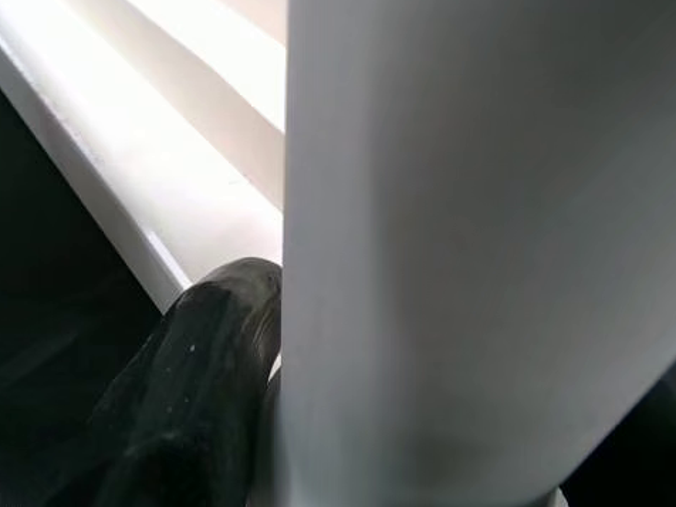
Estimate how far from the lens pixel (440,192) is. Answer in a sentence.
Relative to the camera, pixel (440,192) sits at a depth of 5.5 centimeters.
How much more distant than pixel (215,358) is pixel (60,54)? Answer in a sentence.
The depth gap between pixel (215,358) and the farther pixel (60,54) is 15.8 centimeters.
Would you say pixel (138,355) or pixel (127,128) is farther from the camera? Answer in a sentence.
Comparing pixel (138,355) with pixel (127,128), the object at greater depth is pixel (127,128).
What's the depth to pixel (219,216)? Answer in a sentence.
The distance from the camera to pixel (219,216) is 17.4 centimeters.
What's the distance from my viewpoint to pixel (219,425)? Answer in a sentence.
Relative to the camera, pixel (219,425) sits at a depth of 6.0 centimeters.
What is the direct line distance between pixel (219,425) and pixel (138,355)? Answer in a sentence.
The actual distance between pixel (219,425) and pixel (138,355) is close to 1.4 centimeters.
